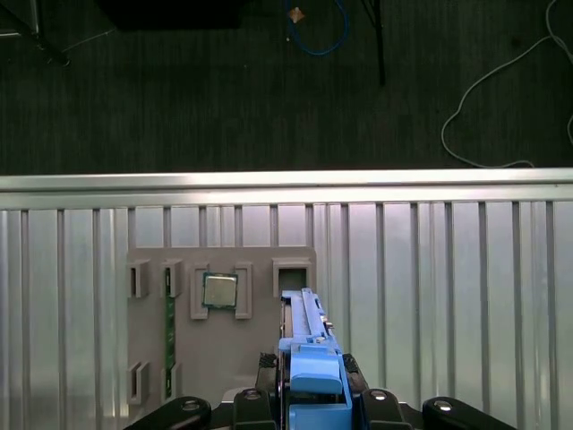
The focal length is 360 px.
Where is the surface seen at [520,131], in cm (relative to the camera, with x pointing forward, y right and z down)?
(125.1, 83.5, -31.4)

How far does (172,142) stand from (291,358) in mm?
1192

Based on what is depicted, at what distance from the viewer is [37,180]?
390 millimetres

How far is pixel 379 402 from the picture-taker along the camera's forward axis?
0.11m

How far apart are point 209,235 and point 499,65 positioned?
1329 millimetres

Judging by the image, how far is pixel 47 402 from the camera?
0.39 metres

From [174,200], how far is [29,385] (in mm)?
260

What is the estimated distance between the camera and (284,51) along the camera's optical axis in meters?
1.23

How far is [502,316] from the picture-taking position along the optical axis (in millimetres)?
403

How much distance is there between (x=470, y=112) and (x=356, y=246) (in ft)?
3.60

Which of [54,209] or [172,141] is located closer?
[54,209]

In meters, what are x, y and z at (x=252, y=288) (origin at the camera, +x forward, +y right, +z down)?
(0.385, -0.037, 0.075)

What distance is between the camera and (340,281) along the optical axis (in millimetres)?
399

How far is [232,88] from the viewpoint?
1.22 metres

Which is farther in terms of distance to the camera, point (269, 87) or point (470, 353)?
point (269, 87)

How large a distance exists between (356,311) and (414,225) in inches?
4.62

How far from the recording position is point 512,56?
4.111ft

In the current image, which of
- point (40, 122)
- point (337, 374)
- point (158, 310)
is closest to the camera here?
point (337, 374)

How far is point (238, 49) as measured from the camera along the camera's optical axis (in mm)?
1221

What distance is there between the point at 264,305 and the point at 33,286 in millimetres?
258

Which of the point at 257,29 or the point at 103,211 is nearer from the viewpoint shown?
the point at 103,211

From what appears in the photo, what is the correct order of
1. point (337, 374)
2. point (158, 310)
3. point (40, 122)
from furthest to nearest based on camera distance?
point (40, 122) > point (158, 310) > point (337, 374)

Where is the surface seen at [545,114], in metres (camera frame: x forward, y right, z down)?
(1.255, 0.929, -0.376)
